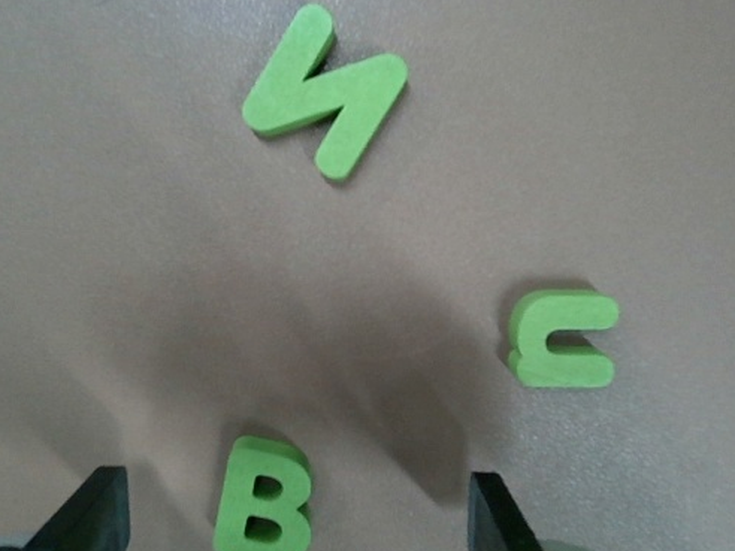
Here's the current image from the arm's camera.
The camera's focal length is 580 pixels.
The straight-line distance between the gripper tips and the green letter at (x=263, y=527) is thirteen millimetres.
